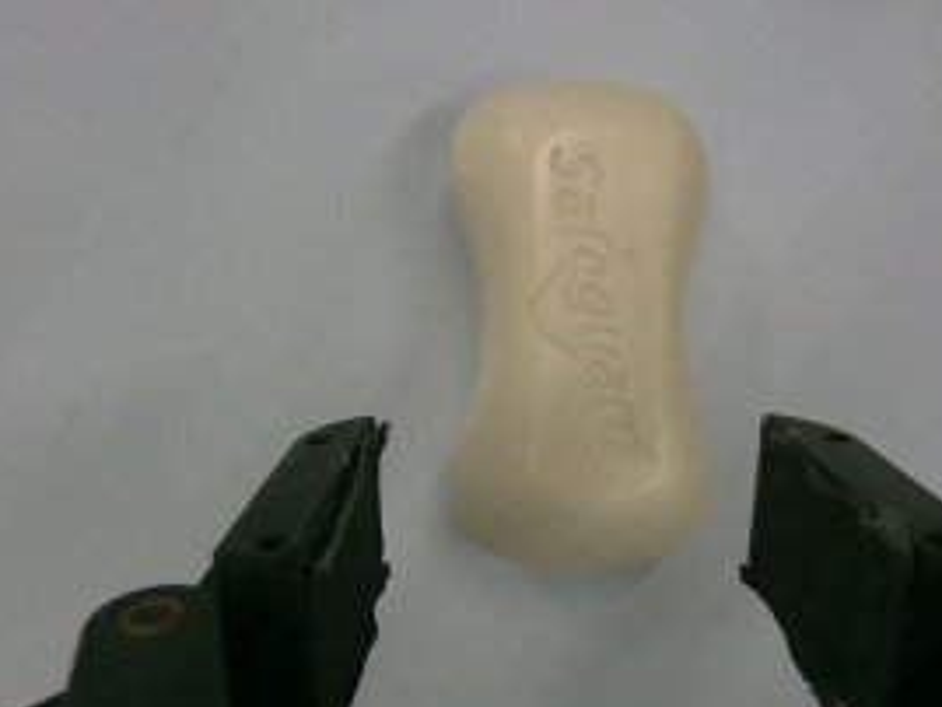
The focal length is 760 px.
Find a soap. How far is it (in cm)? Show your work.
Location: (579, 320)
Endpoints: (577, 82), (577, 568)
Span in the image = 568 - 82 = 486 px
Actual span ≈ 9.3 cm
Distance = focal length × actual span / span in the image = 760 × 9.3 / 486 = 14.5 cm
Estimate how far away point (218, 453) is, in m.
0.156
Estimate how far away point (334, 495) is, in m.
0.086
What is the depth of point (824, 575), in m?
0.084
